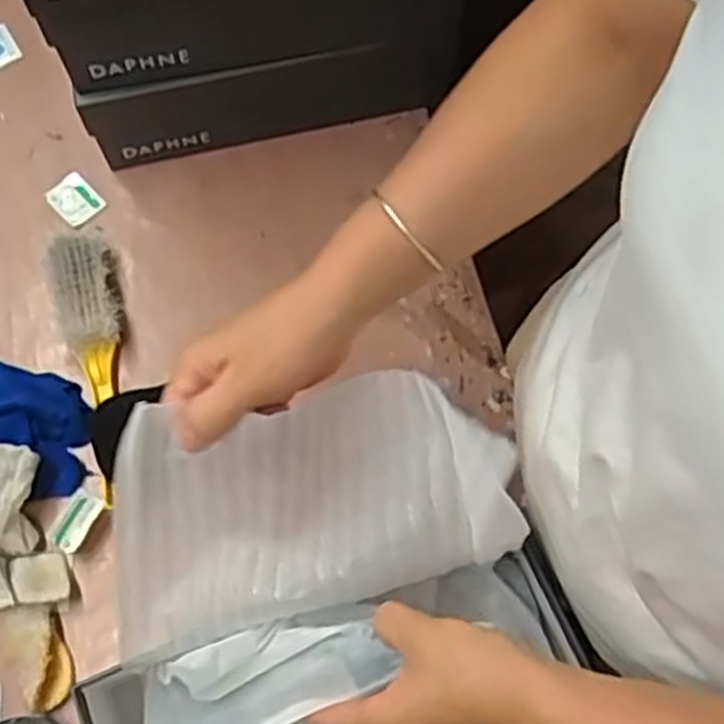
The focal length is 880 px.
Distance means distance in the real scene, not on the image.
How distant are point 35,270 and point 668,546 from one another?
1.775 feet

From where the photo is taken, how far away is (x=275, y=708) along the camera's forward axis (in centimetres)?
50.3

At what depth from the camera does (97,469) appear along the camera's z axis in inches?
26.40

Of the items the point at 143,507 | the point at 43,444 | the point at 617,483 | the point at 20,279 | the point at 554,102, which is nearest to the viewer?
the point at 617,483

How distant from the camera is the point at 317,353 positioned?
462mm

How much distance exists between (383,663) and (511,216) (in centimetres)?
25.4

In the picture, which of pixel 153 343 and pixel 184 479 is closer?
pixel 184 479

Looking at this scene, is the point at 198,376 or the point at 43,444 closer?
the point at 198,376

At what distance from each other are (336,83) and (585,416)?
400 millimetres

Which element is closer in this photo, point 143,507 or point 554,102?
point 554,102

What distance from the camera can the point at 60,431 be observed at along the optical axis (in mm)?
662

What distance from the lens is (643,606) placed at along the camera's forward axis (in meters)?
0.46

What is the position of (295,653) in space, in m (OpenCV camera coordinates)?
(-0.039, 0.169, 0.503)

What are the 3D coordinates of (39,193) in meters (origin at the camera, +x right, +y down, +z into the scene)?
(-0.276, -0.144, 0.751)

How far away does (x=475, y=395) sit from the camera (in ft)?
2.23

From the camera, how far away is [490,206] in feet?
1.54

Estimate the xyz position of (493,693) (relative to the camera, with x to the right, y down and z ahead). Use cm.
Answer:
(6.5, 16.5, 43.3)

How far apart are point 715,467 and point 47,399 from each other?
0.50 m

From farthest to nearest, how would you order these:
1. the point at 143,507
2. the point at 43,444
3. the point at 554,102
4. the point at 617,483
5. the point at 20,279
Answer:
the point at 20,279
the point at 43,444
the point at 143,507
the point at 554,102
the point at 617,483

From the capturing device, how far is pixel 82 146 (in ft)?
2.48

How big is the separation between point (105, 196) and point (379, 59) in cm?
25.5

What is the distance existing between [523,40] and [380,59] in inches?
10.63

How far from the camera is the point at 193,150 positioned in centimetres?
75.4
